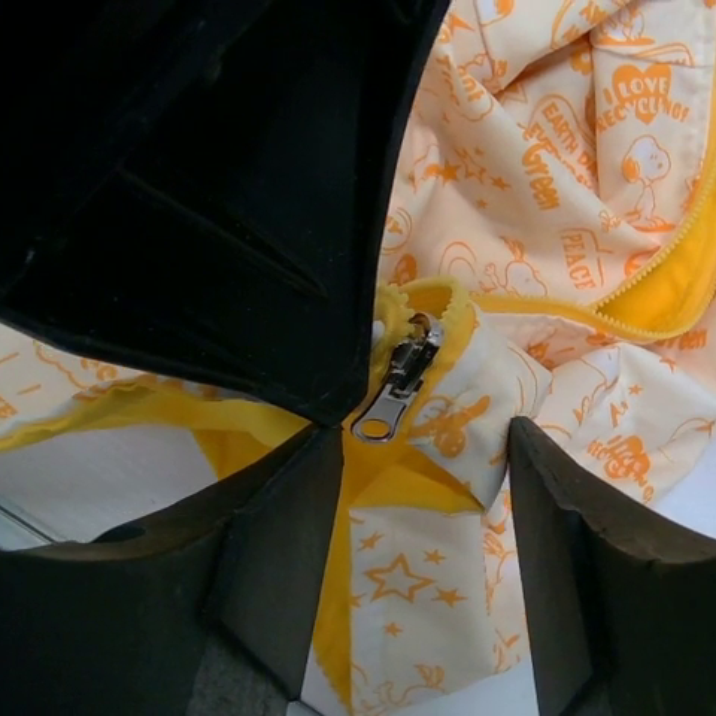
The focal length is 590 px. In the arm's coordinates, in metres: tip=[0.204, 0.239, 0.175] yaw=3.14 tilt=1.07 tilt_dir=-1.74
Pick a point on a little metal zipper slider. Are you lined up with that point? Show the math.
Little metal zipper slider: pixel (378, 425)
Spot straight below the gripper: (422, 428)
Offset right in the picture ≈ -0.012 m
Offset up in the picture ≈ 0.000 m
Picture right, in the arm's axes = (cos(yaw), sin(yaw)) = (cos(3.14), sin(3.14)) = (-1.000, 0.002)
Picture up, in the arm's axes = (-sin(yaw), cos(yaw)) = (-0.002, -1.000)
Move = offset right * picture right + offset up * picture up = -0.012 * (-1.000, 0.002) + 0.000 * (-0.002, -1.000) = (0.012, 0.000) m
Target = tip + move = (0.204, 0.239) + (0.012, 0.000) = (0.216, 0.239) m
Length of the move = sqrt(0.012^2 + 0.000^2) = 0.012 m
Lined up (within 0.02 m)? 0.012 < 0.02, so yes
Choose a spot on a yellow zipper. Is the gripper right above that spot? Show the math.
Yellow zipper: pixel (682, 275)
Spot straight below the gripper: (422, 428)
Offset right in the picture ≈ 0.190 m
Offset up in the picture ≈ 0.098 m
Picture right, in the arm's axes = (cos(yaw), sin(yaw)) = (cos(3.14), sin(3.14)) = (-1.000, 0.002)
Picture up, in the arm's axes = (-sin(yaw), cos(yaw)) = (-0.002, -1.000)
Move = offset right * picture right + offset up * picture up = 0.190 * (-1.000, 0.002) + 0.098 * (-0.002, -1.000) = (-0.190, -0.098) m
Target = tip + move = (0.204, 0.239) + (-0.190, -0.098) = (0.014, 0.141) m
Length of the move = sqrt((-0.190)^2 + (-0.098)^2) = 0.214 m
Lined up (within 0.02 m)? 0.214 >= 0.02, so no
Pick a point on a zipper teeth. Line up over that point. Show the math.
Zipper teeth: pixel (660, 257)
Spot straight below the gripper: (422, 428)
Offset right in the picture ≈ 0.160 m
Offset up in the picture ≈ 0.100 m
Picture right, in the arm's axes = (cos(yaw), sin(yaw)) = (cos(3.14), sin(3.14)) = (-1.000, 0.002)
Picture up, in the arm's axes = (-sin(yaw), cos(yaw)) = (-0.002, -1.000)
Move = offset right * picture right + offset up * picture up = 0.160 * (-1.000, 0.002) + 0.100 * (-0.002, -1.000) = (-0.160, -0.100) m
Target = tip + move = (0.204, 0.239) + (-0.160, -0.100) = (0.044, 0.139) m
Length of the move = sqrt((-0.160)^2 + (-0.100)^2) = 0.189 m
Already lined up (within 0.02 m)? 0.189 >= 0.02, so no
